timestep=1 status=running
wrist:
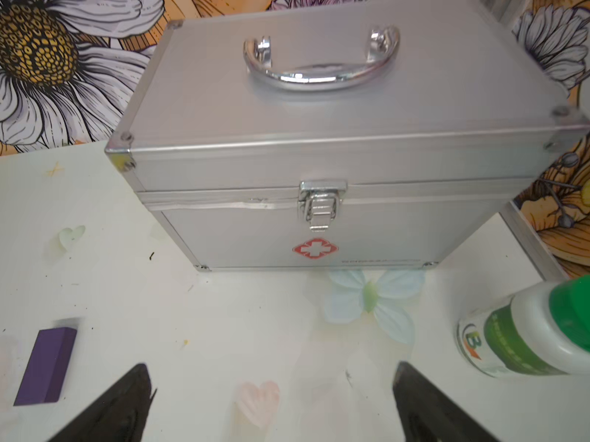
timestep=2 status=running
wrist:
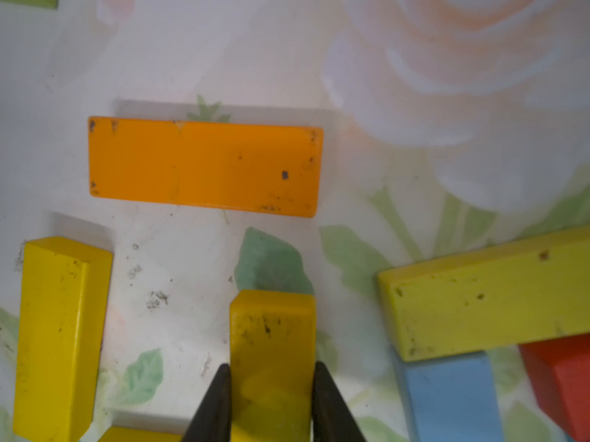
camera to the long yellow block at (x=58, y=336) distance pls 3.7 inches.
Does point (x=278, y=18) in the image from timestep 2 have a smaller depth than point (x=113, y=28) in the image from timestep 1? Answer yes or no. Yes.
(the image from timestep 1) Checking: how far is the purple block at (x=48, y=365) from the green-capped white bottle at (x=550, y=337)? 15.3 inches.
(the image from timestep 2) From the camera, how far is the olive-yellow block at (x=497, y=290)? 3.5 inches.
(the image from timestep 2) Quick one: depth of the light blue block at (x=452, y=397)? 3.6 inches.
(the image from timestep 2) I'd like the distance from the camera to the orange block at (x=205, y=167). 3.4 inches.
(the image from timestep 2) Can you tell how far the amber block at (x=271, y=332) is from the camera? 3.2 inches.
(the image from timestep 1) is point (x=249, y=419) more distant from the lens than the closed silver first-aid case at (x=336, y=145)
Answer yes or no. Yes.
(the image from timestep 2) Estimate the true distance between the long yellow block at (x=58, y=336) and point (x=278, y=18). 5.9 inches.
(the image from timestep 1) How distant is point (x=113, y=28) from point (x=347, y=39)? 11.7 inches.
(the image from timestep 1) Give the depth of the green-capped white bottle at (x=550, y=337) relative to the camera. 6.1 inches.
